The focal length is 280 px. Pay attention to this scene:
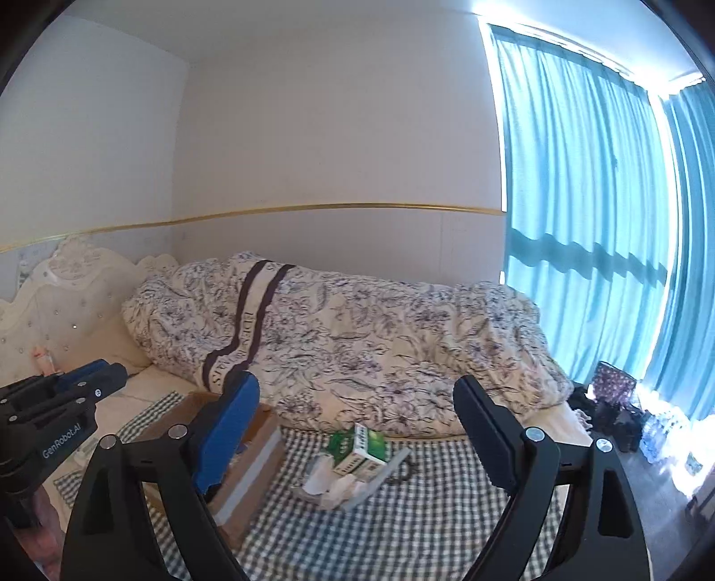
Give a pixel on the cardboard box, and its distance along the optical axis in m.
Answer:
[250,461], 0.384 m

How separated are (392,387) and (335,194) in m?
1.036

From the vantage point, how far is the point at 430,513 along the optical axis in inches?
15.25

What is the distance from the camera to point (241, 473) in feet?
1.142

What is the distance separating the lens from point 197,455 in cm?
7.2

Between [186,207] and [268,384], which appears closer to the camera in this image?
[268,384]

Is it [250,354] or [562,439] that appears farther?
[250,354]

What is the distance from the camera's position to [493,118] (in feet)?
3.523

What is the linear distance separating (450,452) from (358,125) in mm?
1453

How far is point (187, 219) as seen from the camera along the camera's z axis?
5.094 feet

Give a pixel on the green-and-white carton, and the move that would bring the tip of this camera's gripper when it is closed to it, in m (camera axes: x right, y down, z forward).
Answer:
(360, 454), offset (0.005, 0.251, 0.330)

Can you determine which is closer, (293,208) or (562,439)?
(562,439)

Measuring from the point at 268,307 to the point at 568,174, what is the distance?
1682 mm

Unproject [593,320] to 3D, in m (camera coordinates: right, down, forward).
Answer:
(1.494, 0.127, 1.262)

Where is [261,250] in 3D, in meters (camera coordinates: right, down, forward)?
(-0.538, -0.282, 1.477)

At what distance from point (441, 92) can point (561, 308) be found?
4.524ft

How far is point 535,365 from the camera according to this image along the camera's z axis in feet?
2.049

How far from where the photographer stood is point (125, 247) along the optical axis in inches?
47.65

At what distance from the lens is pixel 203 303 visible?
980 millimetres

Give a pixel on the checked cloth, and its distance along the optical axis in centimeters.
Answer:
(425,528), 35.6 centimeters
